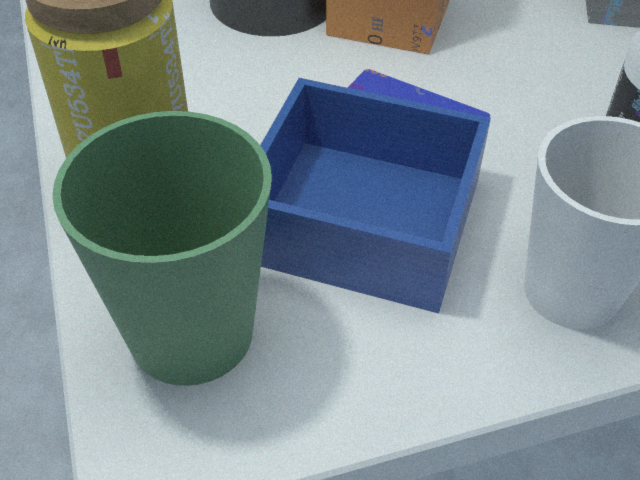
Ranking the tray near column 372, row 184 and the cup near column 169, row 211 by depth, the farther comes out as the tray.
The z-distance from the camera to point column 88, row 61 is 34.6 cm.
Looking through the camera, point column 144, row 3 is about 34.2 cm away.
Comparing point column 227, row 290 with point column 193, row 96, the object at greater depth is point column 193, row 96.
Between point column 435, row 188 and point column 105, row 279, the one more in the foreground is point column 105, row 279.
Seen from the camera, point column 227, row 295 lies at a depth of 31.9 cm.
In the real scene, the cup near column 169, row 211 and the tray near column 372, row 184 are separated by 12.6 cm, point to point.
